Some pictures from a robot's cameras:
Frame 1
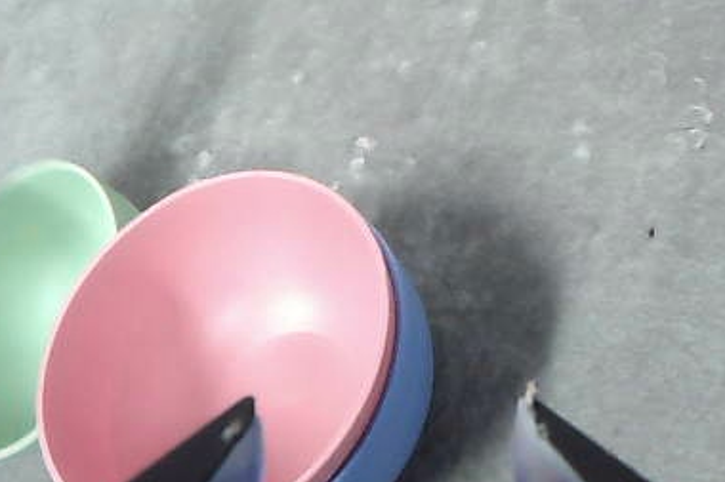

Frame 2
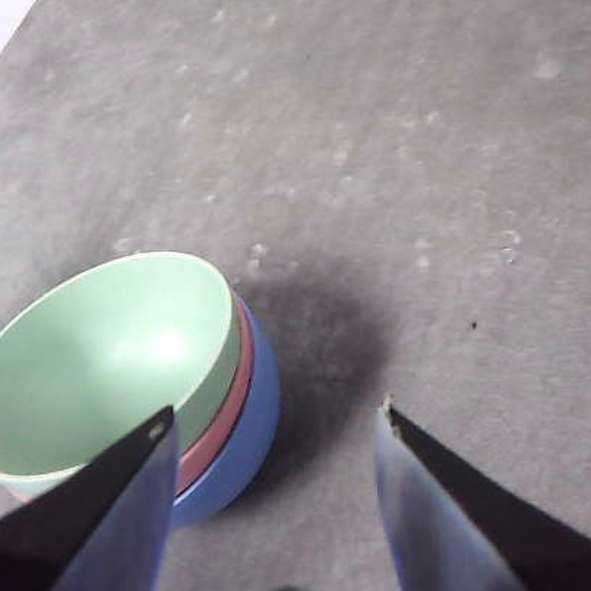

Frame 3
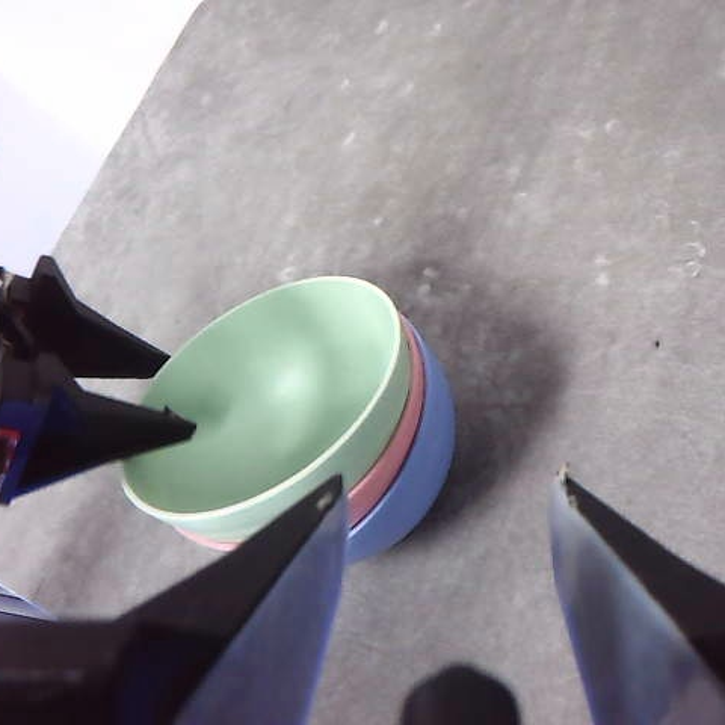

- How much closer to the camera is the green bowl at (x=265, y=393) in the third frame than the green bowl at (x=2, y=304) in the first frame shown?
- 89 mm
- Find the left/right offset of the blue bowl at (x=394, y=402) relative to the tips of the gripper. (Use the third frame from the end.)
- Right 2 mm
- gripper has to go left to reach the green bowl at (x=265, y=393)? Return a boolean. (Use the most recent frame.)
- True
